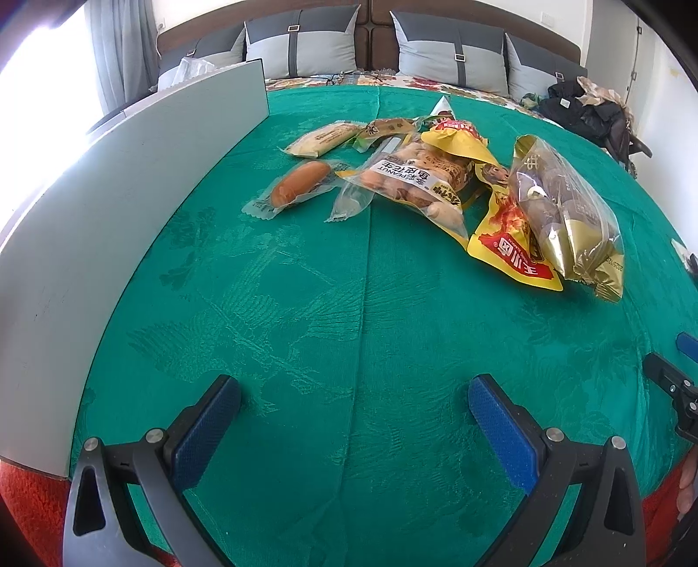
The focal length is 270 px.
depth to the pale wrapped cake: 0.22 m
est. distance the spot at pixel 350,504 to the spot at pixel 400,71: 1.39 m
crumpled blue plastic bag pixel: not in frame
